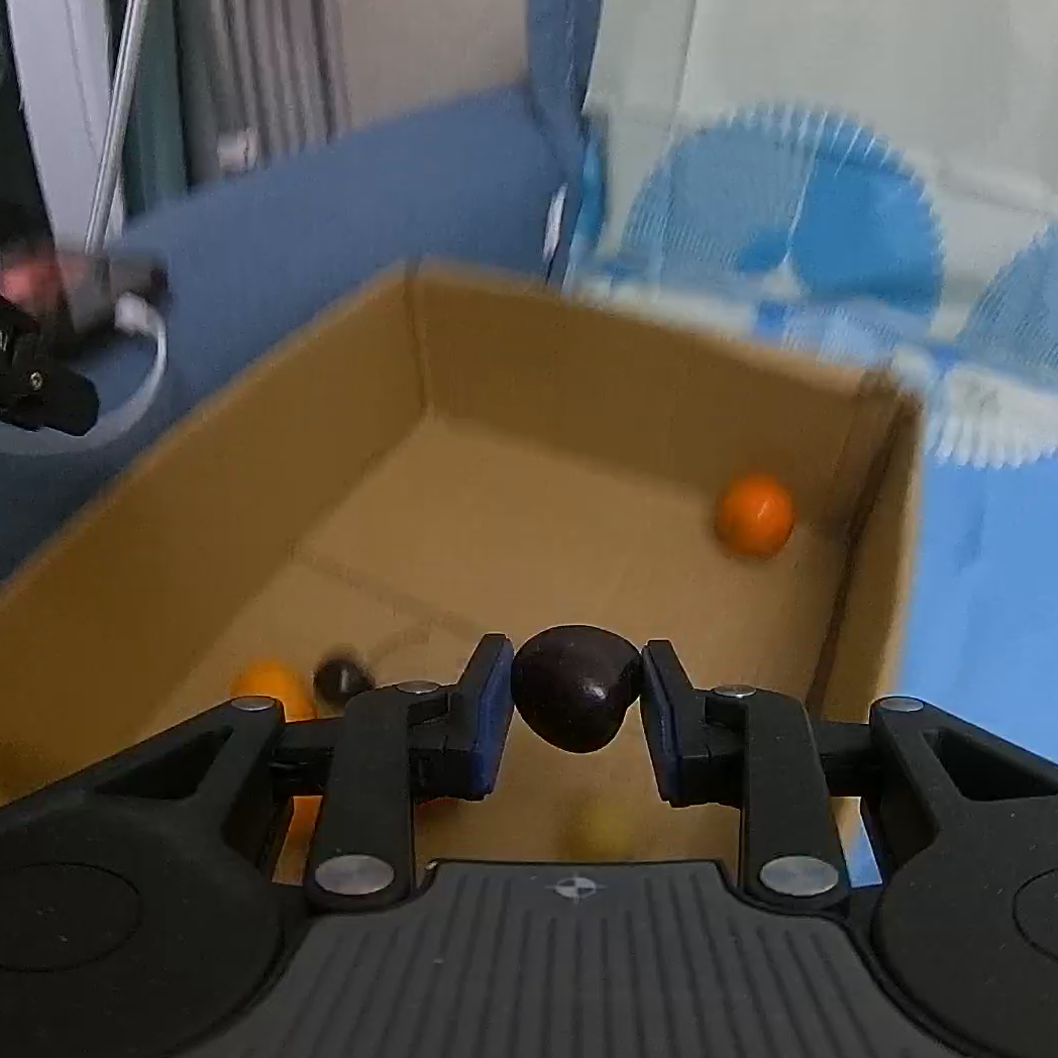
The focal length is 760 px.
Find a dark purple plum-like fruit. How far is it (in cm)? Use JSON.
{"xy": [576, 697], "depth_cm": 12.4}
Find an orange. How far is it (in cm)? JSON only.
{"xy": [753, 515], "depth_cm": 36.0}
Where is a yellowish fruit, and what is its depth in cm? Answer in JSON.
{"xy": [602, 830], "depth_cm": 26.6}
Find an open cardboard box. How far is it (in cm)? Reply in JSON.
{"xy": [627, 368], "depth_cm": 38.2}
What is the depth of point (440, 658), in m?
0.329
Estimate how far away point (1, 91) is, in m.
0.911
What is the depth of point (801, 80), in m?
0.519
